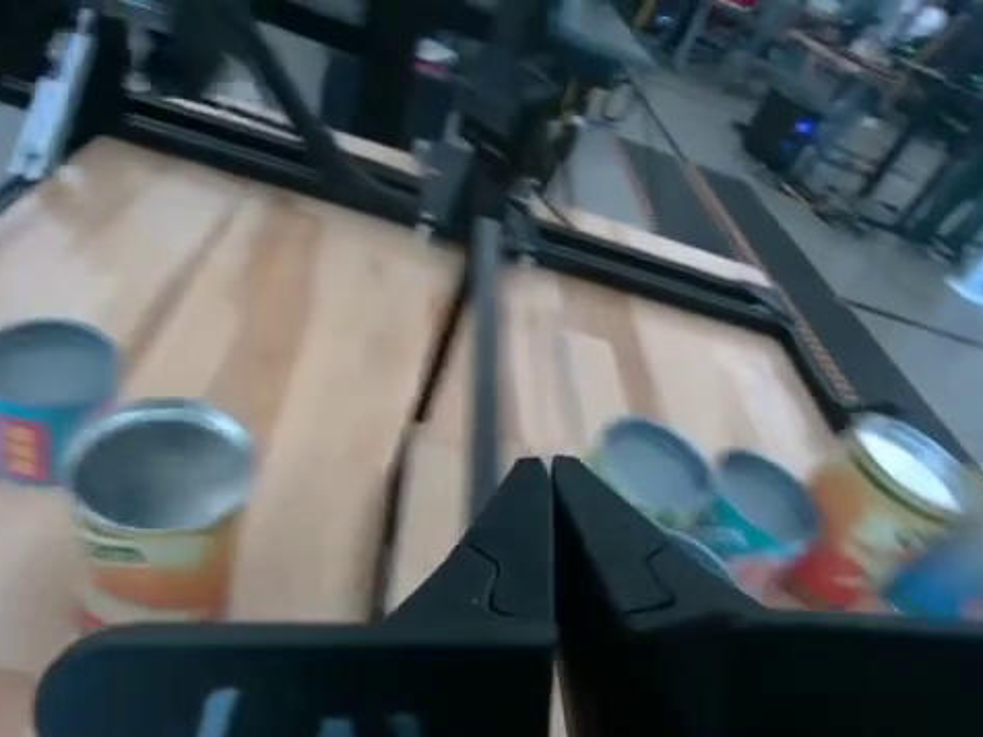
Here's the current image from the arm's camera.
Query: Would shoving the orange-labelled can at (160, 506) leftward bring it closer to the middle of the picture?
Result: no
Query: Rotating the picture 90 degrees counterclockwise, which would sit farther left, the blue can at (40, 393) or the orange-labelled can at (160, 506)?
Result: the blue can
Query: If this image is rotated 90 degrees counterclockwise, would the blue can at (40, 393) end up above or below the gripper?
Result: below
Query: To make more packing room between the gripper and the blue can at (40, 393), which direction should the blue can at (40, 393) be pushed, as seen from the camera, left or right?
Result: left
